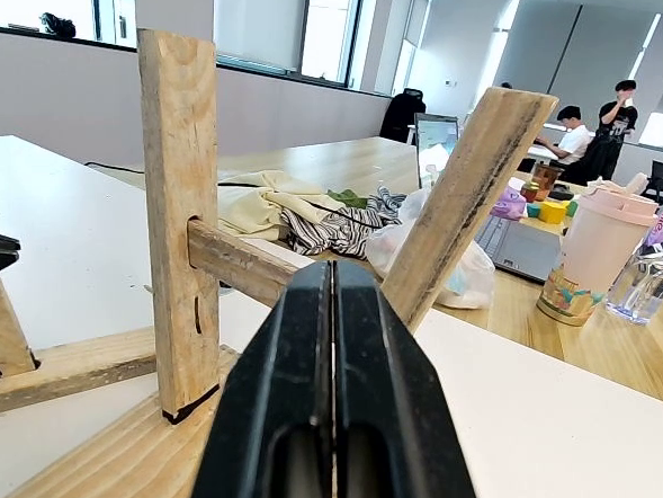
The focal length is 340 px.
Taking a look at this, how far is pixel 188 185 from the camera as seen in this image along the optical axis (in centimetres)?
17.1

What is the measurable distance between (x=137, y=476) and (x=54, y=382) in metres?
0.093

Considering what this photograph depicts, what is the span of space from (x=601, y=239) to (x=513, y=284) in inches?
5.37

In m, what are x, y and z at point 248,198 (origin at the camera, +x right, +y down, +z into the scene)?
(-0.122, -0.073, 0.501)

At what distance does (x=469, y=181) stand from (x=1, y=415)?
29.0cm

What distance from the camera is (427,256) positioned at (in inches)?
5.39

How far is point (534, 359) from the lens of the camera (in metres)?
0.346

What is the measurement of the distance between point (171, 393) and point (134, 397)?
0.159 ft

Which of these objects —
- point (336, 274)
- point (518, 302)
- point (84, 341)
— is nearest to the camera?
point (336, 274)

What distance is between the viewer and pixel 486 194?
0.407ft

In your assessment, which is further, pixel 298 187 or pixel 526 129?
pixel 298 187

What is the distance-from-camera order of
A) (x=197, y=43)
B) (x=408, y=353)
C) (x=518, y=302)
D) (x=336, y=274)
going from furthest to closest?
(x=518, y=302) → (x=197, y=43) → (x=336, y=274) → (x=408, y=353)

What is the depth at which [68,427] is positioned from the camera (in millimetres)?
200

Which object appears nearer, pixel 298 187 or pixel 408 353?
pixel 408 353

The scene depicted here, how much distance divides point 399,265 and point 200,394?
6.25 inches

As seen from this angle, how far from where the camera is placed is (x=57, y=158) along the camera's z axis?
65.3cm

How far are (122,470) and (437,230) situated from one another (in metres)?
0.198

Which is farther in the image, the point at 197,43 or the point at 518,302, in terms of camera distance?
the point at 518,302

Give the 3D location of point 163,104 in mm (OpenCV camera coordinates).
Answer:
(-73, -63, 149)

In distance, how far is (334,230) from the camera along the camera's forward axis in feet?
1.798

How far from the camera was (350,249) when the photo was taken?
0.522 m

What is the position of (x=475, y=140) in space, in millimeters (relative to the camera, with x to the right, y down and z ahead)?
(51, -38, 123)

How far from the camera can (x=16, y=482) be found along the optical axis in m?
0.167
